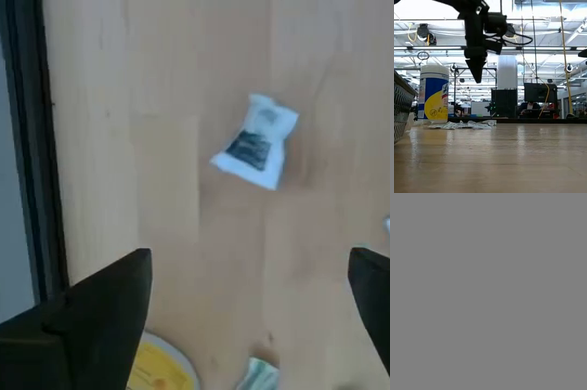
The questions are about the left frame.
How far in front of the end effector tip, along its axis, is the white-and-blue sachet @ column 256, row 143, in centimetres? A rough figure will do. 12 centimetres.
